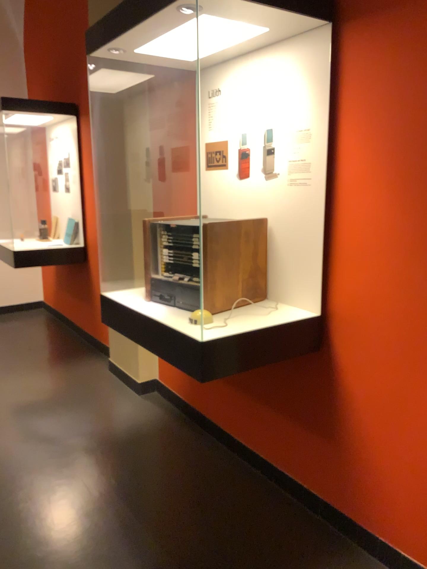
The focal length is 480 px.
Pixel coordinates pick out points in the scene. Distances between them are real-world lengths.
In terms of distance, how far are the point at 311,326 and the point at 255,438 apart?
82 centimetres

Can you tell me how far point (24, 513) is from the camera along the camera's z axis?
2098mm

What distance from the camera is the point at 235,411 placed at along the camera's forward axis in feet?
8.36

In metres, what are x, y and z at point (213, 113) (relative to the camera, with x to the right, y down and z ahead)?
(0.00, -0.83, 2.39)

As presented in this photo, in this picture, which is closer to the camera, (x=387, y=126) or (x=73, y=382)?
(x=387, y=126)

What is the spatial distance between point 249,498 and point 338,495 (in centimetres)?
42

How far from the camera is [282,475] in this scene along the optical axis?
2.28 meters

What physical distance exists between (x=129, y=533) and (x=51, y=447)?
2.78 feet

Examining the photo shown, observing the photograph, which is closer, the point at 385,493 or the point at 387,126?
the point at 387,126

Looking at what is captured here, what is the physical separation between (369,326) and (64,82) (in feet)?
11.3

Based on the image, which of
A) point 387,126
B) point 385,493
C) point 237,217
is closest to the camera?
point 387,126

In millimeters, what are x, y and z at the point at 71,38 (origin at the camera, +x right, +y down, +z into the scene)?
(-1179, -2007, 3973)

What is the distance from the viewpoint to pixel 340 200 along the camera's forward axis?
1810 millimetres

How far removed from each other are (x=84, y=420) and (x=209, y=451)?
84 centimetres

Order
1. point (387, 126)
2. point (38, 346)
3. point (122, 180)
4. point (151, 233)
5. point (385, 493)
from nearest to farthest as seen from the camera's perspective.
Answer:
point (387, 126) → point (385, 493) → point (151, 233) → point (122, 180) → point (38, 346)

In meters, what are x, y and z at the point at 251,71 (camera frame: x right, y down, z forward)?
(0.17, -0.92, 2.11)

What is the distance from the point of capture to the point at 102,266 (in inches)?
138

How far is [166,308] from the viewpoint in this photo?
2008mm

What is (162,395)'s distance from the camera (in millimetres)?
3244

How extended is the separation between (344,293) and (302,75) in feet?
2.84

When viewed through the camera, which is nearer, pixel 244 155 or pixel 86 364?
pixel 244 155

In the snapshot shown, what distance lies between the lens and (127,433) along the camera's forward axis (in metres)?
2.77

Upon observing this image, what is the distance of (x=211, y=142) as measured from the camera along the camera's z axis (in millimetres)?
2436
